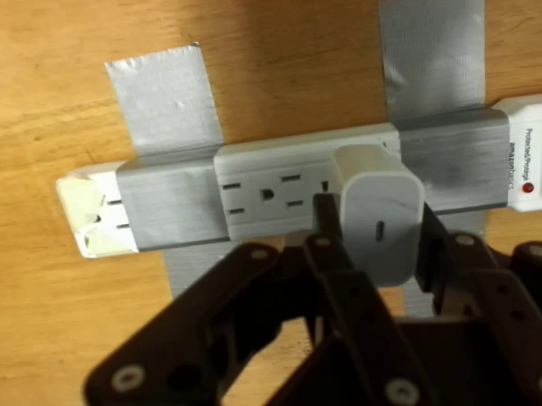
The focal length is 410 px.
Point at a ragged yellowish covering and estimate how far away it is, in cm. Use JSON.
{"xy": [80, 200], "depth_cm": 19.6}
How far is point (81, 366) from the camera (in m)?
0.258
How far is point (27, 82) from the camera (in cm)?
20.5
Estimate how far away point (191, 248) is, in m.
0.230
